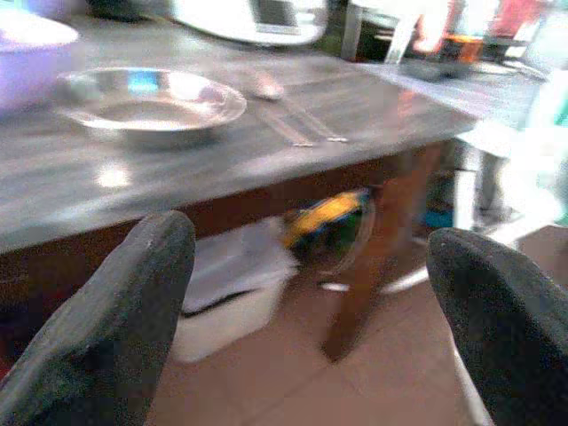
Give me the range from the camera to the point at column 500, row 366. 0.07 m.
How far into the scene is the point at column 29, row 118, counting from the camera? 0.30 m.
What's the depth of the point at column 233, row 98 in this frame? 0.38 m.
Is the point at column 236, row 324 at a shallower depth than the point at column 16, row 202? No.
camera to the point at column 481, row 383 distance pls 0.08 m.
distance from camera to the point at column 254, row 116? 0.40 m.
